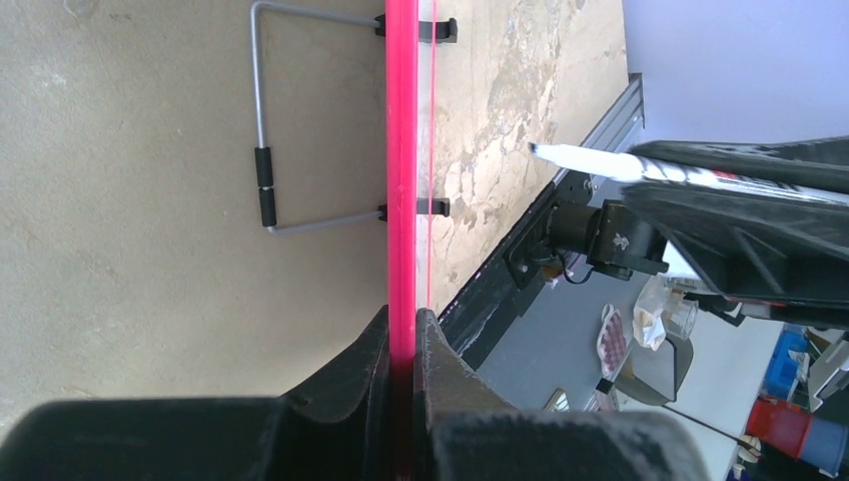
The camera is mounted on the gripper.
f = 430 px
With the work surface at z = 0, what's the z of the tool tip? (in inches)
8
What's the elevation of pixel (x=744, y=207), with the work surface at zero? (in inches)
11
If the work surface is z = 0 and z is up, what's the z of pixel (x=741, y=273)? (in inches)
11
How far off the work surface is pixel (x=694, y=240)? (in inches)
10
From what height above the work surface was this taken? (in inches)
12
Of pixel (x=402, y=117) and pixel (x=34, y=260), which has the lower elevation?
pixel (x=34, y=260)
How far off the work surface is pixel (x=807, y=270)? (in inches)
11
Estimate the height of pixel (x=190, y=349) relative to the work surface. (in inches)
0
